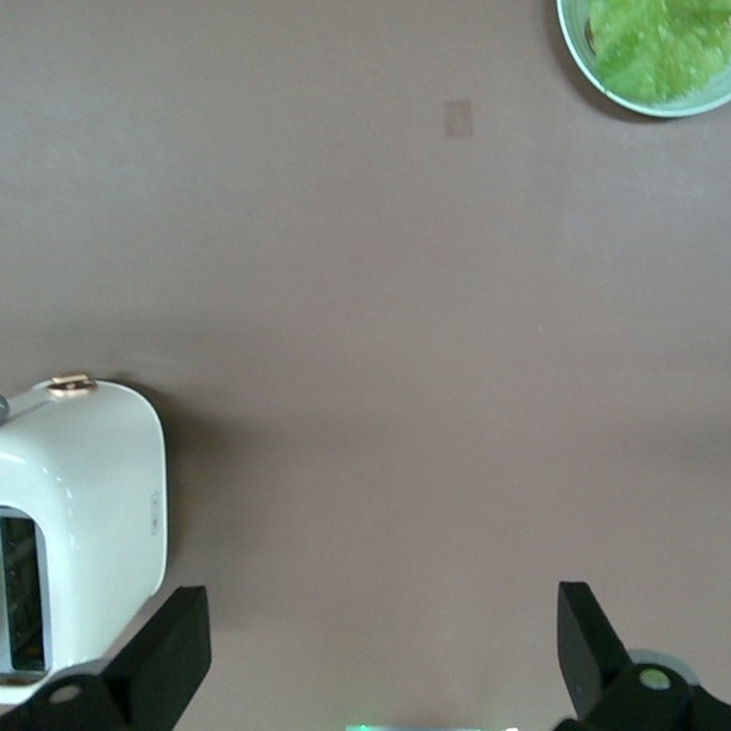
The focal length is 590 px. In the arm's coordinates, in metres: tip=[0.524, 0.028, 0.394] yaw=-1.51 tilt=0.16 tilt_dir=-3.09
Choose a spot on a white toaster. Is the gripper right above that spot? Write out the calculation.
White toaster: pixel (67, 518)
Going straight down, the gripper lands at: (412, 333)
Error right in the picture ≈ -0.254 m
Error up in the picture ≈ -0.104 m
Picture right, in the arm's axes = (cos(yaw), sin(yaw)) = (cos(-1.51), sin(-1.51)) = (0.061, -0.998)
Picture up, in the arm's axes = (-sin(yaw), cos(yaw)) = (0.998, 0.061)
Move = error right × picture right + error up × picture up = -0.254 × (0.061, -0.998) + (-0.104) × (0.998, 0.061) = (-0.119, 0.247) m
Goal = tip + move = (0.524, 0.028) + (-0.119, 0.247) = (0.405, 0.275) m
Length of the move = √((-0.119)² + 0.247²) = 0.274 m
Lined up (within 0.02 m)? 0.274 ≥ 0.02, so no
